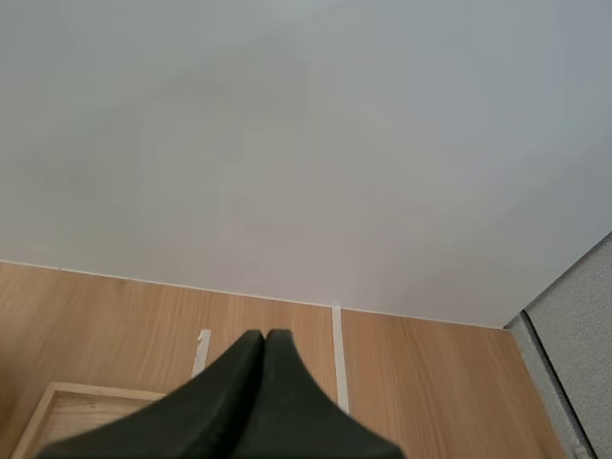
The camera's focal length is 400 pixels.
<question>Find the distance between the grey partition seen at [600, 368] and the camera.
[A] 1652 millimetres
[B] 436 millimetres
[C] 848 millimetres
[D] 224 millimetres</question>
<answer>[B]</answer>
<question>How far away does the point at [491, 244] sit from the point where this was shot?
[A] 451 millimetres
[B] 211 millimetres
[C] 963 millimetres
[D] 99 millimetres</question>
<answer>[A]</answer>
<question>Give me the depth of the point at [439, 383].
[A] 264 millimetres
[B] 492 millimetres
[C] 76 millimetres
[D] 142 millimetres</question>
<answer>[B]</answer>
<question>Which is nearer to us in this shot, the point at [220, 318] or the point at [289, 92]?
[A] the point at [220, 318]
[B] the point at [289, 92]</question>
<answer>[B]</answer>
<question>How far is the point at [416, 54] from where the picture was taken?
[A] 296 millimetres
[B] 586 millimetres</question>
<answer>[A]</answer>
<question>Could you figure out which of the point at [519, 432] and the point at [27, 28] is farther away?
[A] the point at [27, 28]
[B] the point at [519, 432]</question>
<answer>[B]</answer>
